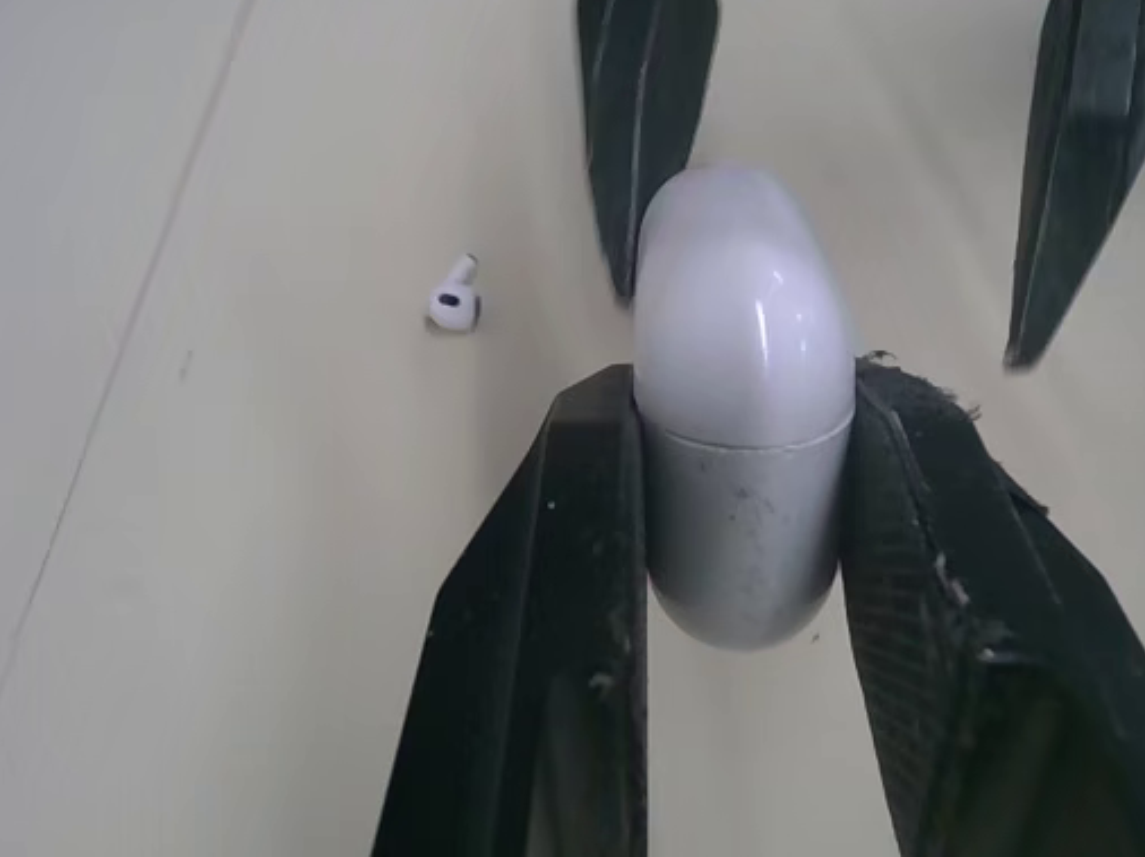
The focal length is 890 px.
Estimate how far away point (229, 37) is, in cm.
39.0
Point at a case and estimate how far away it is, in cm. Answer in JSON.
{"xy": [738, 362], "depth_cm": 7.5}
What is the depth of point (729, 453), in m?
0.074
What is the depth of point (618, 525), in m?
0.066
